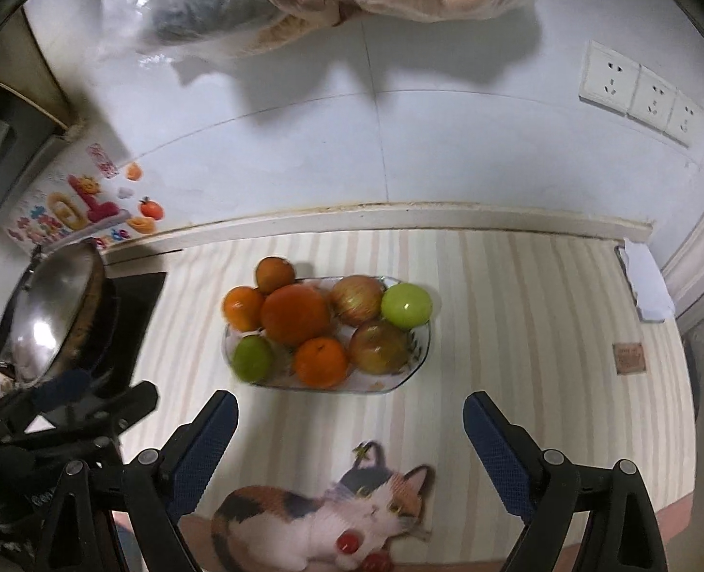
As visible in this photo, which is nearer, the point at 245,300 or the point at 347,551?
the point at 347,551

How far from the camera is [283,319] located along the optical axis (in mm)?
341

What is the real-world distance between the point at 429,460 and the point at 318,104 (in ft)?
1.46

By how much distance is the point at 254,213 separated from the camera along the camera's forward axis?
0.49m

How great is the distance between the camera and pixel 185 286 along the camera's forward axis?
1.644ft

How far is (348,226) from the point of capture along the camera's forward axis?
48.9 cm

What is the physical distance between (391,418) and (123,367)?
1.580 feet

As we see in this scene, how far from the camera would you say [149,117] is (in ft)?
1.02

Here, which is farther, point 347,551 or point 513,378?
point 513,378

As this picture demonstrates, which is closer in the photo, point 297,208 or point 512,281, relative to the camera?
point 512,281

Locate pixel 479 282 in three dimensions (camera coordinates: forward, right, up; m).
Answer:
(0.405, 0.184, 0.008)

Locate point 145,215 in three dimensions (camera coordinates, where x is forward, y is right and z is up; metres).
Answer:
(0.495, -0.422, 0.154)

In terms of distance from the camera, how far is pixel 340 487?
0.29 meters

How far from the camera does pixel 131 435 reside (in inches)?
13.78

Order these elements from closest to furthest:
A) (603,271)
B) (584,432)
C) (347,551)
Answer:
(347,551)
(584,432)
(603,271)

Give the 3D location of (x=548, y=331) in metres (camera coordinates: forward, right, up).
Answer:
(0.345, 0.272, -0.057)

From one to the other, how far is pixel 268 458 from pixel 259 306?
197 mm

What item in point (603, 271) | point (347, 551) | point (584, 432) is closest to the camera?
point (347, 551)

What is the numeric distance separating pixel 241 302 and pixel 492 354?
1.079 ft

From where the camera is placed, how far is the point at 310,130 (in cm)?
35.3

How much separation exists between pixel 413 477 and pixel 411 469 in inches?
0.41

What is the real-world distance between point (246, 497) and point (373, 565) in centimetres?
17.9

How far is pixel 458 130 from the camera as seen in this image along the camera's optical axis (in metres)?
0.33
